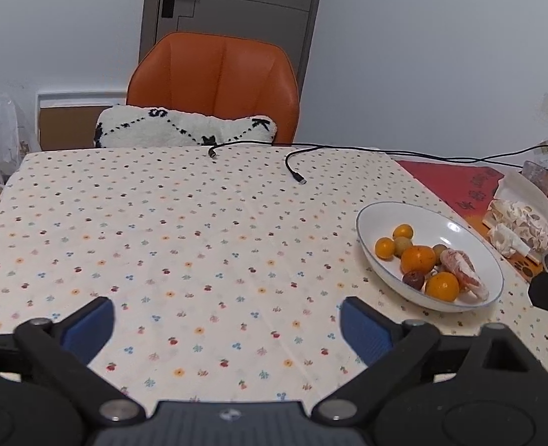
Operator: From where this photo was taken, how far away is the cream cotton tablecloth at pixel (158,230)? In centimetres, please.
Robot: approximately 40.6 cm
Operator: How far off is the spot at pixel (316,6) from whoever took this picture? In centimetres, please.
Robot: approximately 170.7 cm
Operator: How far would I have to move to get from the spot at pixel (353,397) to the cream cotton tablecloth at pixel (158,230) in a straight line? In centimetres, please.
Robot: approximately 37.0 cm
